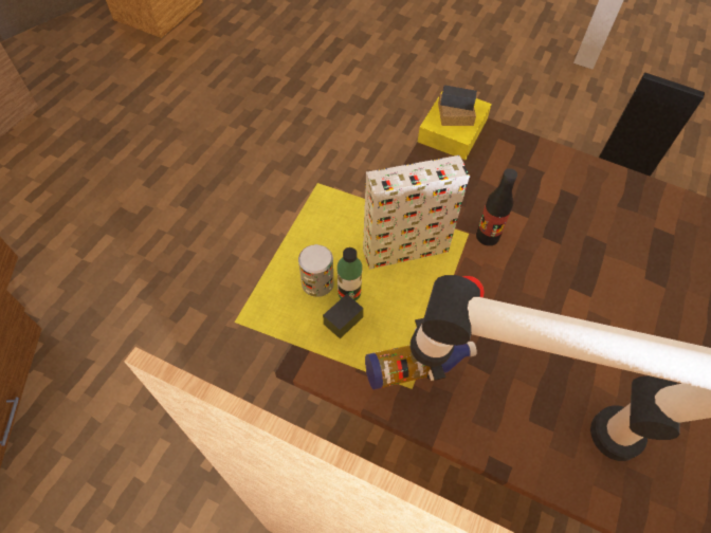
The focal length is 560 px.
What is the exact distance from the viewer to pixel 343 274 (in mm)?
1171

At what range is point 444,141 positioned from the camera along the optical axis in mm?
1491

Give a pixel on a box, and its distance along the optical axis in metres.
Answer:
(458, 97), 1.454 metres

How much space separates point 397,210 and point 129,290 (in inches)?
60.02

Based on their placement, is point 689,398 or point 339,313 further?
point 339,313

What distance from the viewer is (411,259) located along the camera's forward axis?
1.325m

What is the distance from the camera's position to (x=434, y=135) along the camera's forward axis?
4.902ft

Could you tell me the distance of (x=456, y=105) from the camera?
147.6 centimetres

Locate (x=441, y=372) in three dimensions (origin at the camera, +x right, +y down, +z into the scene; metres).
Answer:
(0.159, 0.196, 1.017)

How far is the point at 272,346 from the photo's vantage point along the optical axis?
7.097 feet

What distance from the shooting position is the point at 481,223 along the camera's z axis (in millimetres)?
1314

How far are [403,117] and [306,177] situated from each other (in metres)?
0.635

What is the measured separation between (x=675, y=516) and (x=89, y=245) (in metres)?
2.274

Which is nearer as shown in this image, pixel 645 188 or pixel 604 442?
pixel 604 442

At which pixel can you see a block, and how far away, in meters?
(343, 316), 1.194 meters

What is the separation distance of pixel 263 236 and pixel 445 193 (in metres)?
1.428

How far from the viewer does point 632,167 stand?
8.150 feet

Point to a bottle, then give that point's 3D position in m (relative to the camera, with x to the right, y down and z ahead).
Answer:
(406, 365), at (0.098, 0.188, 1.053)

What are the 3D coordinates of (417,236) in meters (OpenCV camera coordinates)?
(0.140, -0.068, 1.247)

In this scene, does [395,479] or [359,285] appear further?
[359,285]
